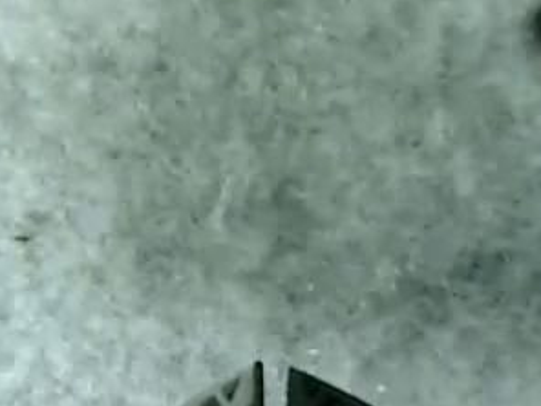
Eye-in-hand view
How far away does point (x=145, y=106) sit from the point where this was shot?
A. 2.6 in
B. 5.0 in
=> B
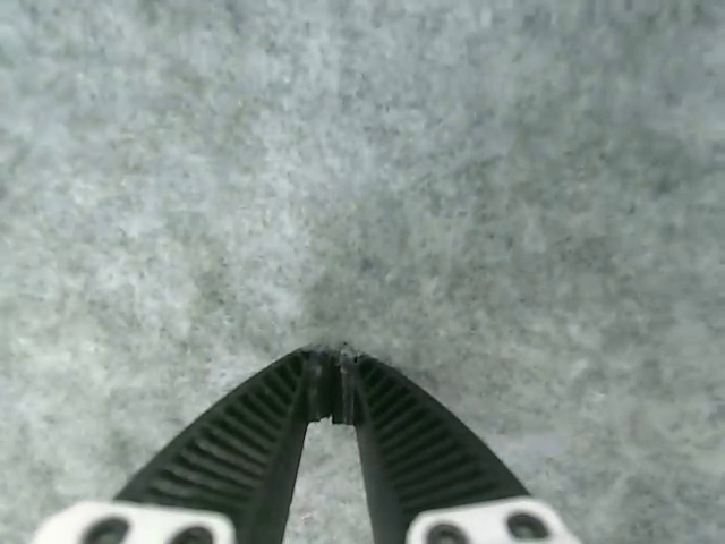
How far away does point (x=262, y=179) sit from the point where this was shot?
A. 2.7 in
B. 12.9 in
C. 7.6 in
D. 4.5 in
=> D
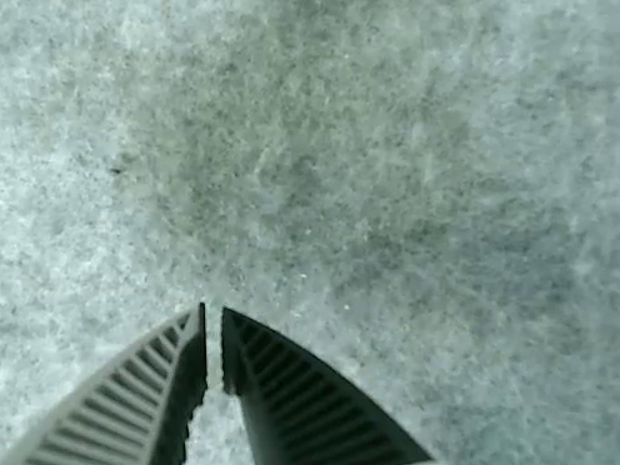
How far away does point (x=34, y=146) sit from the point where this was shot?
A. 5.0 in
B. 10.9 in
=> A
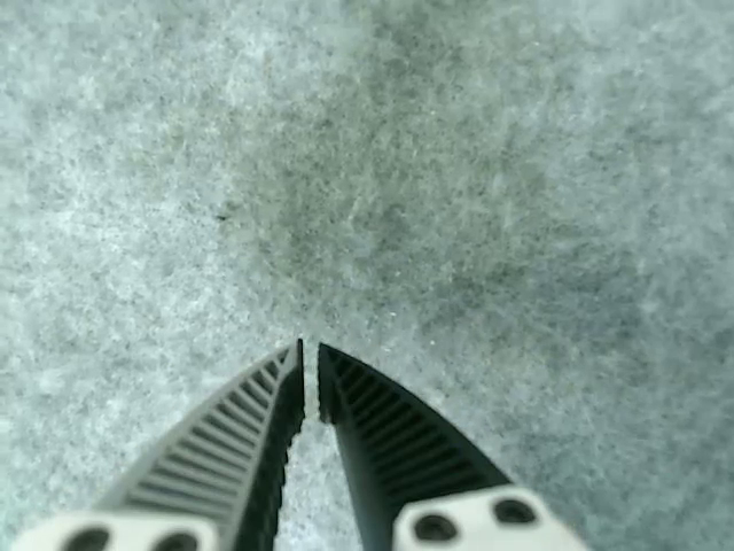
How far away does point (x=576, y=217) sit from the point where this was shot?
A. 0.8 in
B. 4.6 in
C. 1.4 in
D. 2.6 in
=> B
